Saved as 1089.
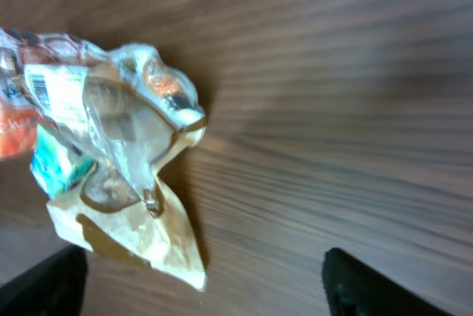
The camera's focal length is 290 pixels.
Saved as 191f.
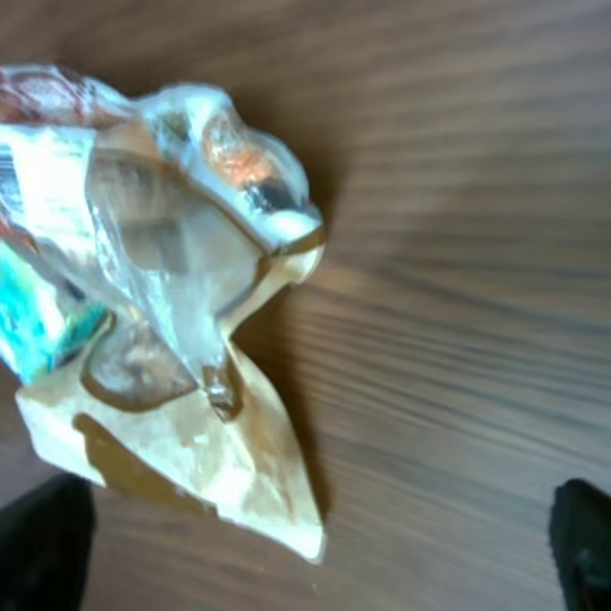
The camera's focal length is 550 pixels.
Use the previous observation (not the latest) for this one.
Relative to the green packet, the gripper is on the right.
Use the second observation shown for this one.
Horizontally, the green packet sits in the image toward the left.
